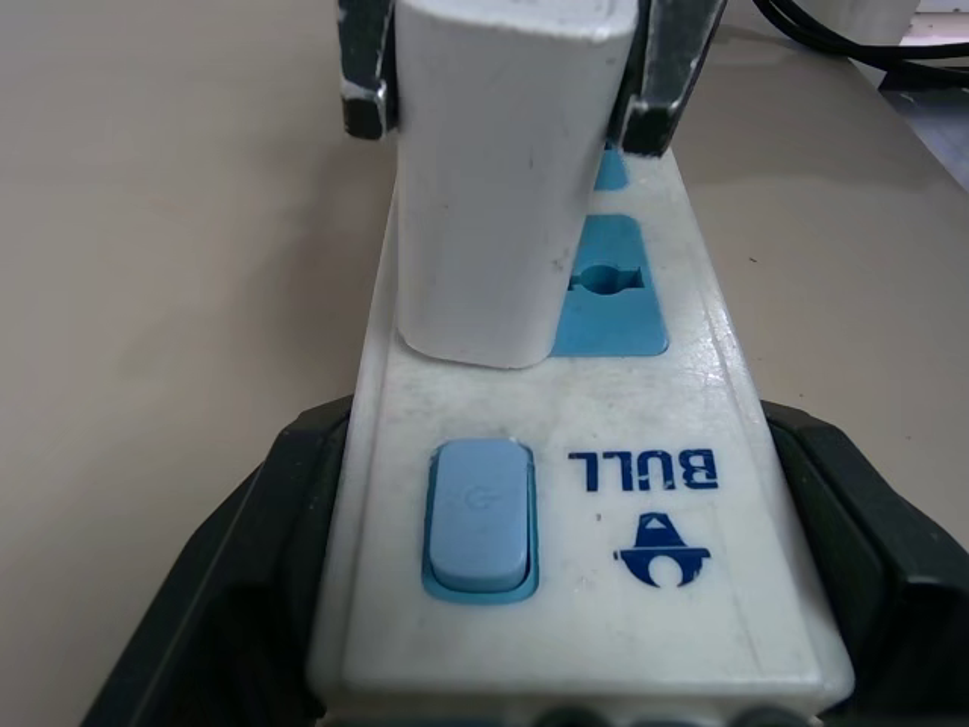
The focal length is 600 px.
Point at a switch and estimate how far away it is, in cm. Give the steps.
Location: (480, 515)
Endpoints: (479, 439), (479, 603)
Span in the image = 603 - 439 = 164 px
Real span ≈ 1.9 cm
Depth = focal length · real span / span in the image = 600 · 1.9 / 164 = 7.0 cm
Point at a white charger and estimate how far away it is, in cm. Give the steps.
Location: (509, 174)
Endpoints: (397, 184), (592, 184)
Span in the image = 592 - 397 = 195 px
Real span ≈ 2.3 cm
Depth = focal length · real span / span in the image = 600 · 2.3 / 195 = 7.1 cm
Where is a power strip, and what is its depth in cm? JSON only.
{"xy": [688, 441], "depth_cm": 7.7}
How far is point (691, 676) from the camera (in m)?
0.061
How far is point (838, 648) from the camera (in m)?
0.064
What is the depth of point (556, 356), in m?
0.086
